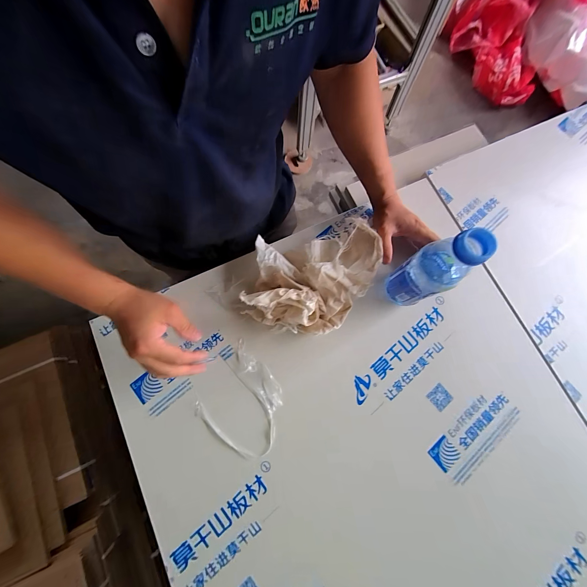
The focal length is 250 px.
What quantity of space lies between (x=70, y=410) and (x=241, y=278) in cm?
103.2

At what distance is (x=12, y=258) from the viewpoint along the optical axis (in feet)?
0.888

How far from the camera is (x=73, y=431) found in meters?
0.946

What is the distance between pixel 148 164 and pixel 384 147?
1.180 ft

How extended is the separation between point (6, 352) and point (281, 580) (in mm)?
1369

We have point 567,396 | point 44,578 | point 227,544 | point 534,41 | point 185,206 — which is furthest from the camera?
point 534,41

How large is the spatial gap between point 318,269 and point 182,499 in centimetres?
40.5

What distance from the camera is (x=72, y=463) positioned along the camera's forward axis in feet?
2.978

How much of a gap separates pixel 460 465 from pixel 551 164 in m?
0.647

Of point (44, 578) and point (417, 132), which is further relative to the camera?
point (417, 132)

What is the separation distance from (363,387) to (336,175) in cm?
144.8

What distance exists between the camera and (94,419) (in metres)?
1.047

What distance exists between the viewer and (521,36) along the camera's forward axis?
64.92 inches

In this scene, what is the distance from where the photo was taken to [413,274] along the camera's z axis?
0.349 m

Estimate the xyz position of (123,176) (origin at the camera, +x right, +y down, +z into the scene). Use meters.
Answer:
(-0.147, -0.101, 0.220)

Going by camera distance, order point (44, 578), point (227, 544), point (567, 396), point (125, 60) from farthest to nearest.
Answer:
point (44, 578)
point (567, 396)
point (227, 544)
point (125, 60)

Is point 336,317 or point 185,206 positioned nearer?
point 185,206

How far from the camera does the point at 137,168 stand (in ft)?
0.711

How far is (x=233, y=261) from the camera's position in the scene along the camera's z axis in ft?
1.506

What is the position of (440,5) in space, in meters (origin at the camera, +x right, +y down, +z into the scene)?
(0.617, -1.209, 1.068)

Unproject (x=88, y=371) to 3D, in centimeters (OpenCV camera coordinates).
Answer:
(-89.3, 34.1, 110.7)

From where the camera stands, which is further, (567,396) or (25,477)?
(25,477)

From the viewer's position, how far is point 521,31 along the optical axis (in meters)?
1.657
